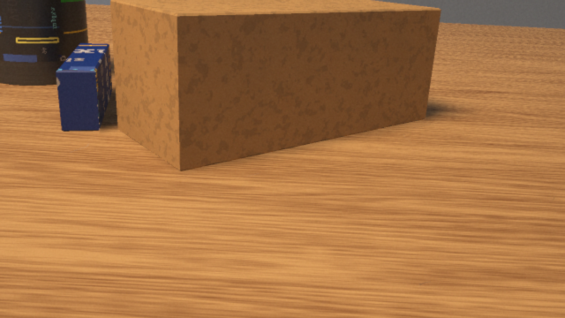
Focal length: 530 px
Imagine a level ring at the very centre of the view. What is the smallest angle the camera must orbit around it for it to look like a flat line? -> 20 deg
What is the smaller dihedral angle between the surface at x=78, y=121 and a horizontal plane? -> 90 deg
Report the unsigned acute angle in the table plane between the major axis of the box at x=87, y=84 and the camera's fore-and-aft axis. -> 13 deg
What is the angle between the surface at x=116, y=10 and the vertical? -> 0 deg
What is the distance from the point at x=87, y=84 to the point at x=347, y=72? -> 12.2 centimetres
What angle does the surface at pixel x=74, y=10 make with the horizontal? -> 90 deg
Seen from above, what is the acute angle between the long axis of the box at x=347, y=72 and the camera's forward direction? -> 51 deg
